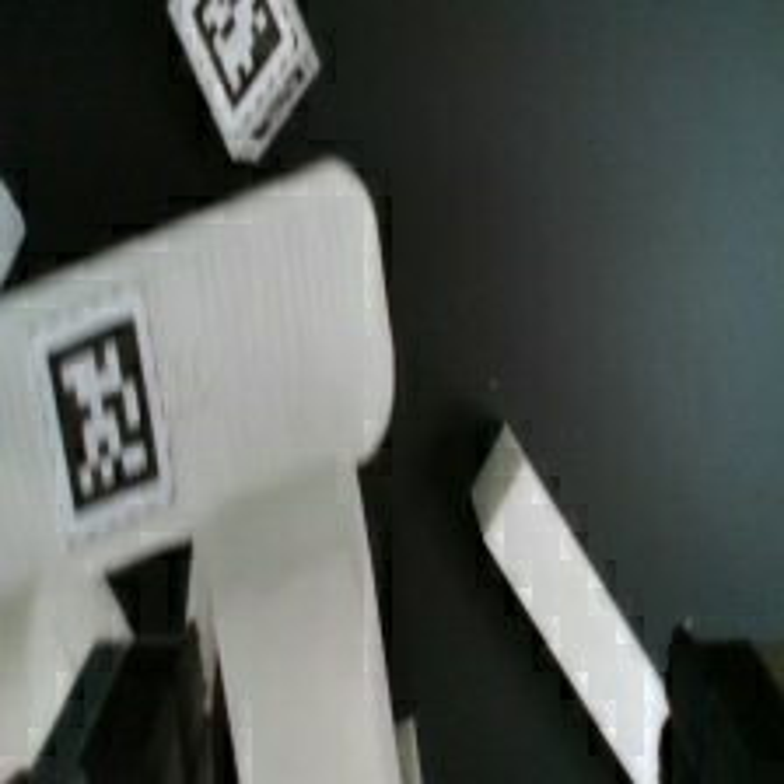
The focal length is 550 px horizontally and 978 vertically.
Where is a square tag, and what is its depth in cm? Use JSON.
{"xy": [96, 369], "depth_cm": 12.0}
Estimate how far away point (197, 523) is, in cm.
12.3
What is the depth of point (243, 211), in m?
0.118
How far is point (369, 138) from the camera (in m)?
0.203
